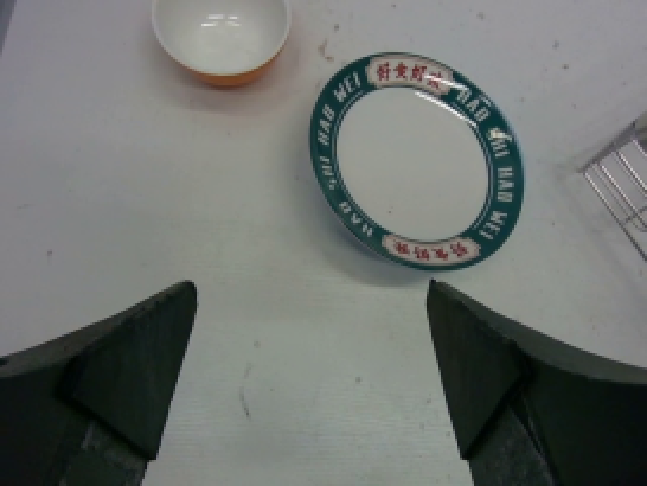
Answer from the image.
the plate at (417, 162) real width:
197 millimeters
